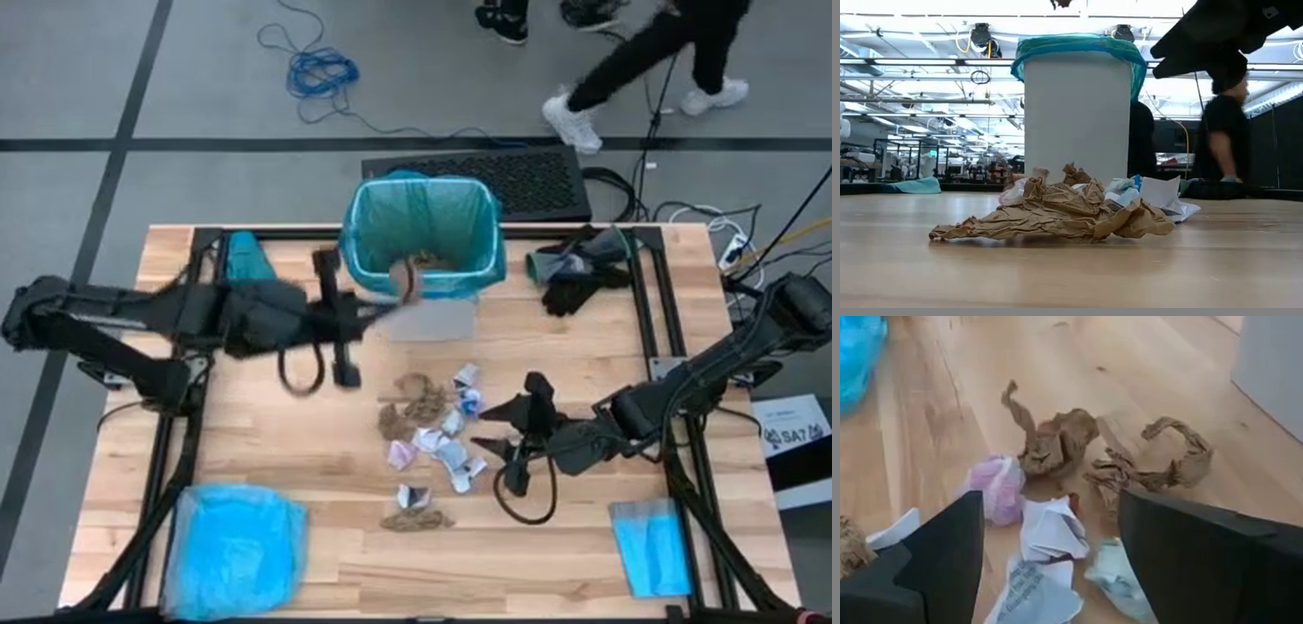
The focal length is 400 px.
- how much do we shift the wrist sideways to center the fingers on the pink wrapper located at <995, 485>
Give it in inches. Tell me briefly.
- 0.9 inches to the left, more or less.
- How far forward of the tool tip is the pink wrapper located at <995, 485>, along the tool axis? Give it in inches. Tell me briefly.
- 5.9 inches along the approach axis.
